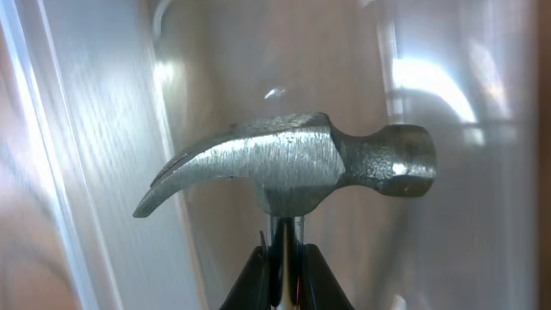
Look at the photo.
[request] Which of point (412, 261) or point (252, 275) is the shorter distance from the camera? Return JSON.
[reply] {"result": "point (252, 275)"}
[request] Point (381, 214) is how far from the camera in cm? Return JSON.
[reply] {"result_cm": 22.4}
[request] closer one? point (93, 139) / point (336, 141)
Return JSON.
[reply] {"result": "point (336, 141)"}
[request] how far is it point (93, 139) to point (21, 305)
Report lengths in cm. Return JSON.
[reply] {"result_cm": 14.7}
[request] What's the distance to point (21, 305) from the camera position in cm? Return JSON.
[reply] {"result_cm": 24.3}
[request] What is the distance between point (412, 261) and point (16, 262), measured point to point in cm? Return JSON.
[reply] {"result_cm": 29.9}
[request] What distance is point (16, 262) from the camera at in cm? Return JSON.
[reply] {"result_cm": 23.7}
